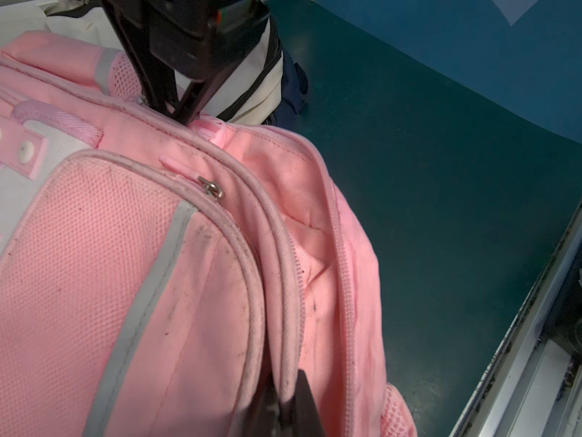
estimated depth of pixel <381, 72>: 47 cm.
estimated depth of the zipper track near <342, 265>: 10 cm.
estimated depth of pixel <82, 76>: 16 cm.
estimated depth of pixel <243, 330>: 8 cm.
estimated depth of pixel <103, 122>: 13 cm.
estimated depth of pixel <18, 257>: 10 cm.
